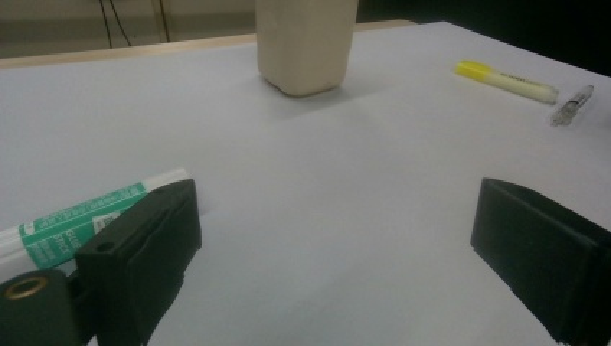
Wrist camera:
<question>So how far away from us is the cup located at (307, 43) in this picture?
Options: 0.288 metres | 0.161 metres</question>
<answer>0.288 metres</answer>
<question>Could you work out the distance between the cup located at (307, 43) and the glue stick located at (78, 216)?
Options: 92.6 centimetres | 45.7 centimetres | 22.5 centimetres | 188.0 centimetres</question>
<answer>22.5 centimetres</answer>
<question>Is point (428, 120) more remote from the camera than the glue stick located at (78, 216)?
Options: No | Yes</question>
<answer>Yes</answer>
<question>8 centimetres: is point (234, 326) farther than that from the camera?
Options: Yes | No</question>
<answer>Yes</answer>
